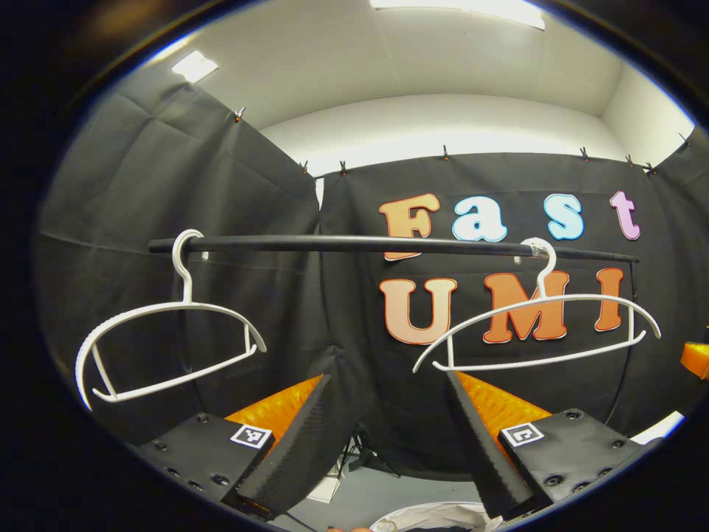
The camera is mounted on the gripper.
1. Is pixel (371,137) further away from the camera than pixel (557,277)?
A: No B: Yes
B
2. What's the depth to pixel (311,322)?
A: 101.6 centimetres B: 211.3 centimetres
A
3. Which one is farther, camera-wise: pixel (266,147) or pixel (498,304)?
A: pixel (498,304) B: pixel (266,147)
B
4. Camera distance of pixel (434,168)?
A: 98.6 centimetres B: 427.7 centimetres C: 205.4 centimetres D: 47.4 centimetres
A
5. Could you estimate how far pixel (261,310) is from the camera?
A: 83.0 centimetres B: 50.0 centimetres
A
